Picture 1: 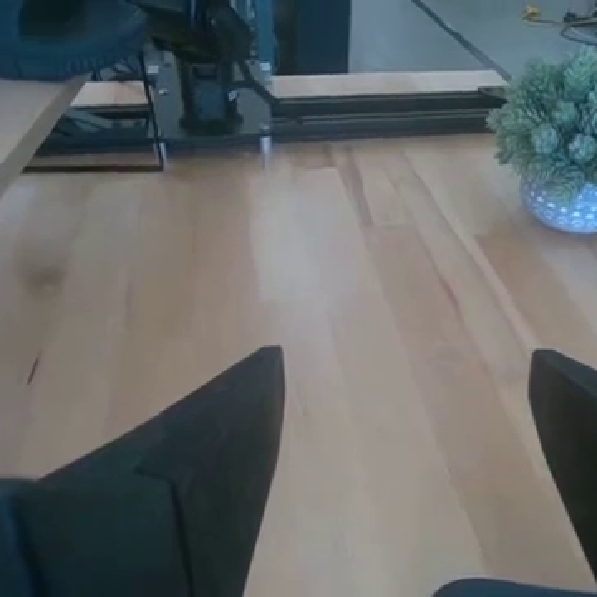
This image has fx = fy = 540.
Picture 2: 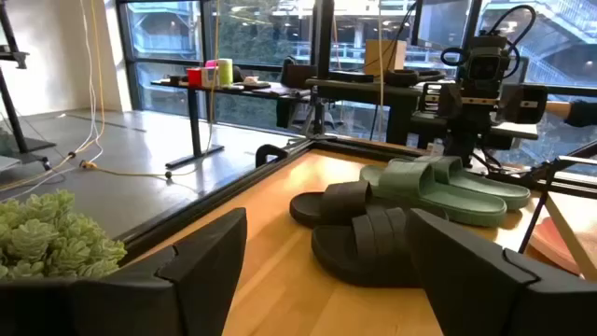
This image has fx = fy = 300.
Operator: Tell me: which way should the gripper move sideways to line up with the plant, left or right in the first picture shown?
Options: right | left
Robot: right
